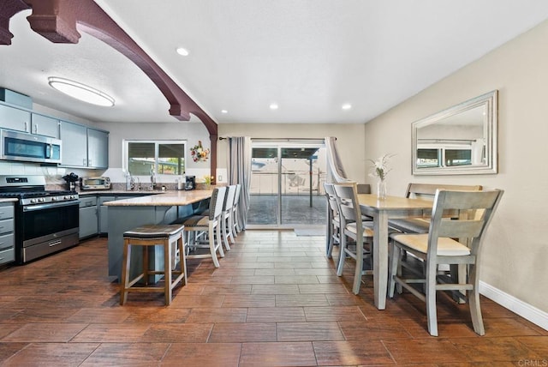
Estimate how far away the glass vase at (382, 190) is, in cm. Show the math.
Edges: (381, 180), (381, 200)
Actual span ≈ 24.0 cm
Span in pixels = 200 − 180 = 20 px
Focal length ≈ 220 px
Distance from the camera = focal length × actual span / span in pixels = 220 × 24.0 / 20 = 264.0 cm
